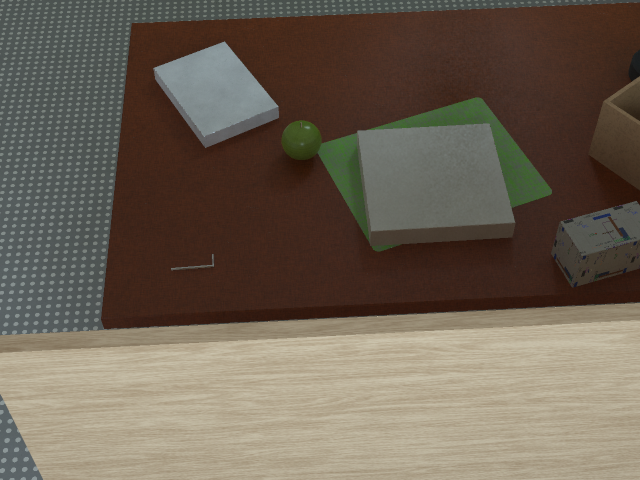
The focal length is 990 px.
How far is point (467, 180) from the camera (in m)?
1.573
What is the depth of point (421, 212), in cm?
153.0
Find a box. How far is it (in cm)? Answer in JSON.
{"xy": [599, 244], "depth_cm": 143.5}
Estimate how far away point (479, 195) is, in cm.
155.2
